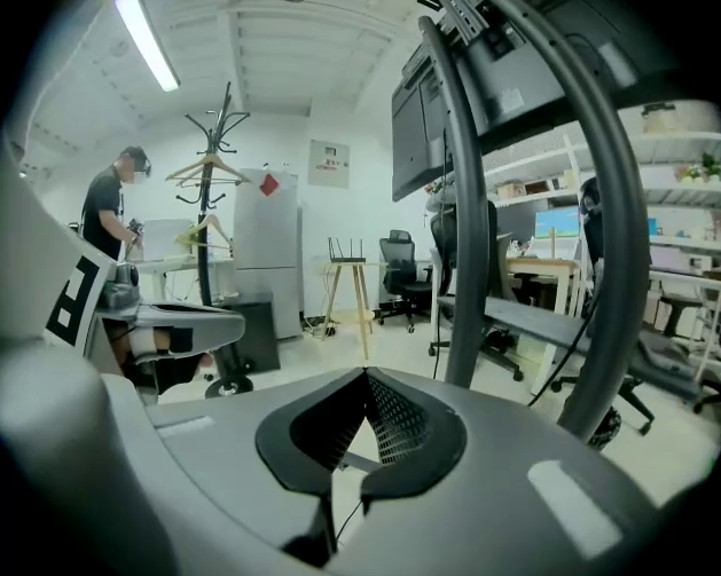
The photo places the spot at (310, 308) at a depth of 1.83 meters.
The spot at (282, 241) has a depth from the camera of 1.32 meters.
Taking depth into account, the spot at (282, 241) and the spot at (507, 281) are 1.57 meters apart.
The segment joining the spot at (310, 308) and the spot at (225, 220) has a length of 1.33 meters.
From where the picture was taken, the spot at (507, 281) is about 0.75 meters away.
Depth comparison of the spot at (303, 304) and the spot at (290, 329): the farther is the spot at (303, 304).
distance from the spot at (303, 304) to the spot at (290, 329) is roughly 0.39 meters
